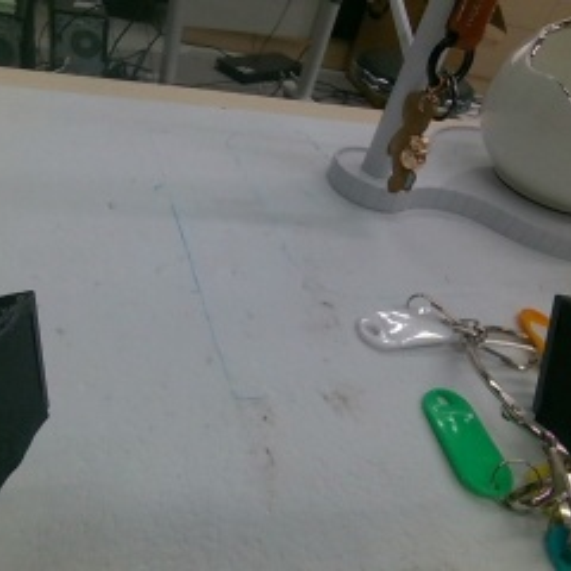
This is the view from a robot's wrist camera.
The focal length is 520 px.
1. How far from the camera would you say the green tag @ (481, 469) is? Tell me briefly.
The green tag @ (481, 469) has a depth from the camera of 19.2 cm.
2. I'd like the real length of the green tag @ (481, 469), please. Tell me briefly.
End to end, the green tag @ (481, 469) spans about 4.7 cm.
